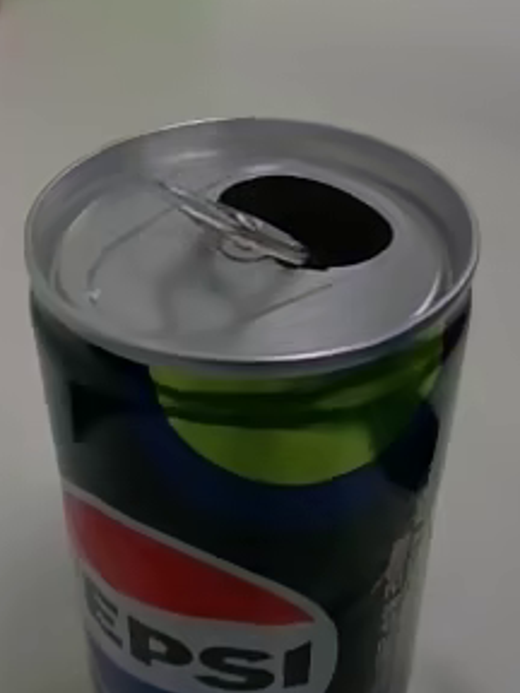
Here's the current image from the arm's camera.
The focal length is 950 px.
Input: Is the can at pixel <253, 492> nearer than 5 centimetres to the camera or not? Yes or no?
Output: no
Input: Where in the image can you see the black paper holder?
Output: no black paper holder visible
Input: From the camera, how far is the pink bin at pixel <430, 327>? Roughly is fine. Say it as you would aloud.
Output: no pink bin visible
